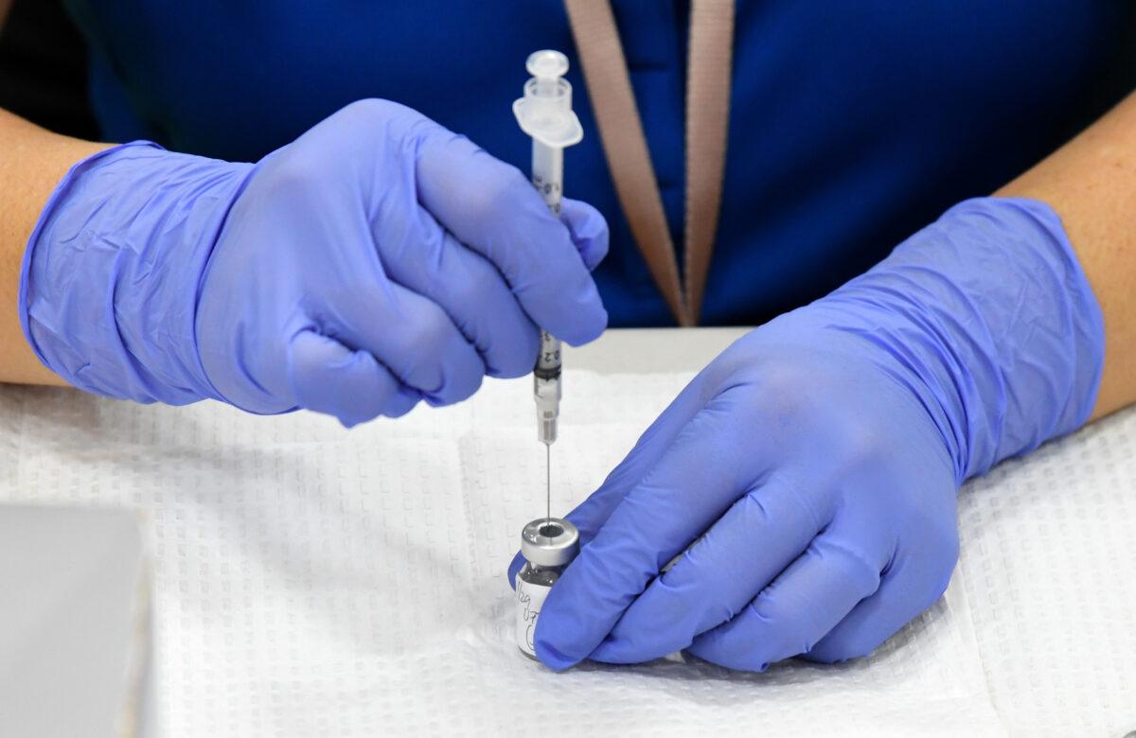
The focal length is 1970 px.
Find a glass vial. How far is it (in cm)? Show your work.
Location: (541, 571)
Opposite edges: (522, 652), (556, 518)
Size in pixels = √((556 - 522)² + (652 - 518)²) = 138 px
Physical size ≈ 3.3 cm
Depth = focal length × physical size / size in pixels = 1970 × 3.3 / 138 = 47.1 cm
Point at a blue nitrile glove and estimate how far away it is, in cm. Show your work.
Location: (833, 456)
Opposite edges: (551, 665), (1073, 261)
Size in pixels = √((1073 - 551)² + (665 - 261)²) = 660 px
Physical size ≈ 15.7 cm
Depth = focal length × physical size / size in pixels = 1970 × 15.7 / 660 = 46.9 cm
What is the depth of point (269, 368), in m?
0.447
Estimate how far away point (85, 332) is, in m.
0.493
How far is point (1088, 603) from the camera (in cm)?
48.4
